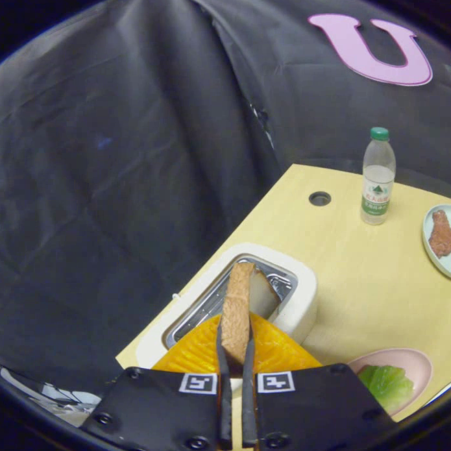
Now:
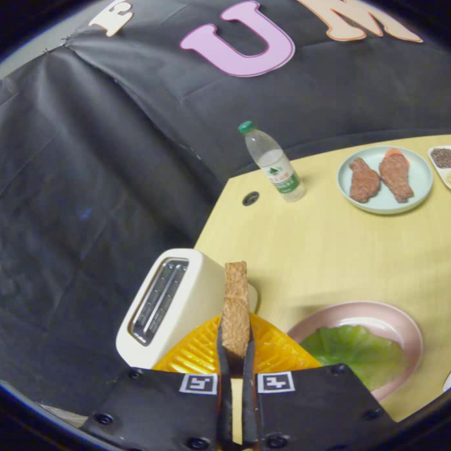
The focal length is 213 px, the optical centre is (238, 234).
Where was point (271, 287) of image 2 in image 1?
[331, 308]
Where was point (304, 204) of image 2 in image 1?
[380, 232]
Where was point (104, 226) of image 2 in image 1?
[135, 167]
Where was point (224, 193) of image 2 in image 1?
[285, 178]
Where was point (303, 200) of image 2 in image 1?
[380, 228]
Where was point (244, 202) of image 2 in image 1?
[310, 199]
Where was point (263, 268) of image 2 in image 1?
[326, 283]
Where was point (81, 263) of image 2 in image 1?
[90, 204]
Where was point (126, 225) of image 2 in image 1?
[162, 174]
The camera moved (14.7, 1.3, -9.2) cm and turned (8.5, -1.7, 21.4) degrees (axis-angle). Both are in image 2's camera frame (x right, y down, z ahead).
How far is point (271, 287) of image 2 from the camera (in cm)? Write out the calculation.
Match in image 1: (331, 308)
Lens distortion: too large to triangulate
Estimated depth: about 37.2 cm
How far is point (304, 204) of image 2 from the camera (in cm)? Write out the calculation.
Match in image 1: (380, 232)
Lens distortion: too large to triangulate
Estimated depth: about 46.6 cm
